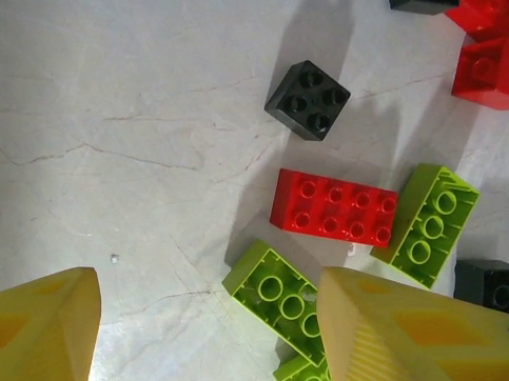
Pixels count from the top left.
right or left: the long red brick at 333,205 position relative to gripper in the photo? Right
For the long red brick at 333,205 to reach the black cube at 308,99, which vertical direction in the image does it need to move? Up
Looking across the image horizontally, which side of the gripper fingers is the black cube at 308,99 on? Right
